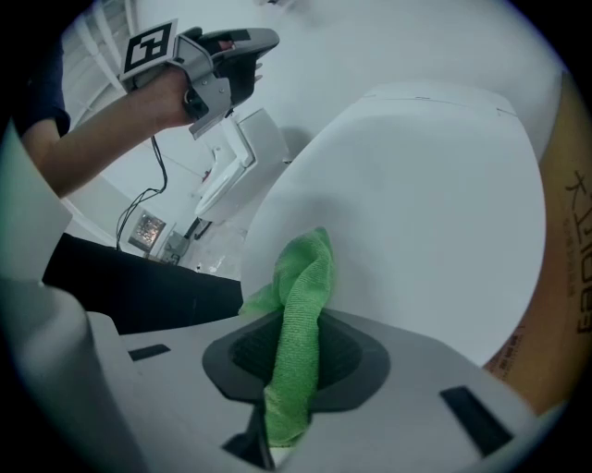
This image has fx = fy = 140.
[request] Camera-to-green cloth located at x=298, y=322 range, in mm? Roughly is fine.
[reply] 89 mm
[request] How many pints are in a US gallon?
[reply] 8 pints
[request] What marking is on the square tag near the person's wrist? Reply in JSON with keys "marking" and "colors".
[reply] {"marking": "blocky square marker pattern", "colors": ["black", "white"]}
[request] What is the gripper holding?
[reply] The gripper is holding a green cloth.
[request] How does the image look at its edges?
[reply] Dark corners, with fisheye distortion.
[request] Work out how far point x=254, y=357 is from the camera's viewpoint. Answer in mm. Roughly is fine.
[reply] 65 mm
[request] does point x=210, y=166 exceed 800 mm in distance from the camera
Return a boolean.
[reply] true
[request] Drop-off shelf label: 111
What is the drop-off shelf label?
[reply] The drop-off shelf label is 111.
